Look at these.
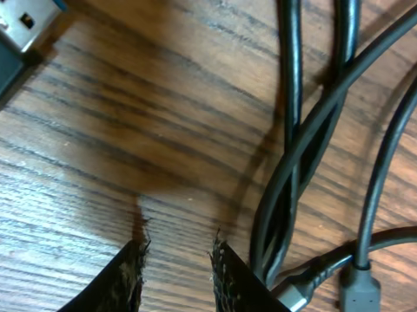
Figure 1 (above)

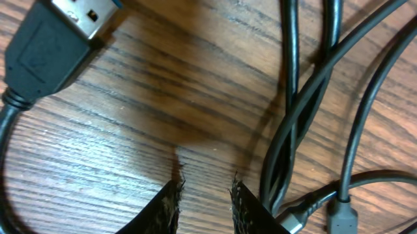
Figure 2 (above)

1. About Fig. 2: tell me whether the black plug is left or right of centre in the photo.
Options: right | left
right
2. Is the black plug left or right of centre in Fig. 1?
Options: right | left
right
